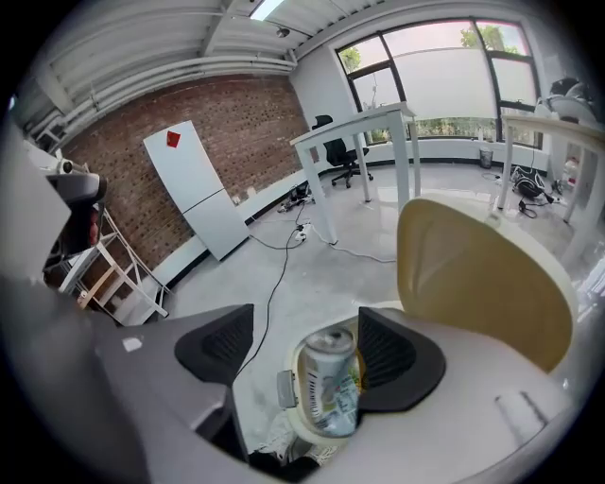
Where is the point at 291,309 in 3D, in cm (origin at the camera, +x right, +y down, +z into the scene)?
(-8.8, 40.2, 74.5)

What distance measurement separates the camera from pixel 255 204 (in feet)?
7.544

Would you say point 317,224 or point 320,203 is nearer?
point 320,203

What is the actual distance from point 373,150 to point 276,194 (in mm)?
2062

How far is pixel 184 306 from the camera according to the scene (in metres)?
1.058

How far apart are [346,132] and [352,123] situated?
48 mm

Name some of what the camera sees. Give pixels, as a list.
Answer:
- lid (481, 275)
- drink can (326, 397)

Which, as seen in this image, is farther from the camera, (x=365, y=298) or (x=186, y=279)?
(x=186, y=279)

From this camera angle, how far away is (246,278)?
1108 millimetres

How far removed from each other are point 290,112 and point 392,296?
11.285 ft

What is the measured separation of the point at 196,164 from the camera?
1105 mm

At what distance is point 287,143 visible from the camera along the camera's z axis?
2.490 m

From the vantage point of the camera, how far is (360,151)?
1132 mm

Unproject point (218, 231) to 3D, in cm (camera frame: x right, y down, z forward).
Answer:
(-96.5, -7.4, 140.7)

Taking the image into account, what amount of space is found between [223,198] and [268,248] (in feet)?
2.453

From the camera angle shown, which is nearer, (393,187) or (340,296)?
(340,296)

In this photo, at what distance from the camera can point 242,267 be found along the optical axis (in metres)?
1.261

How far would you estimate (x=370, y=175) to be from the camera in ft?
6.337
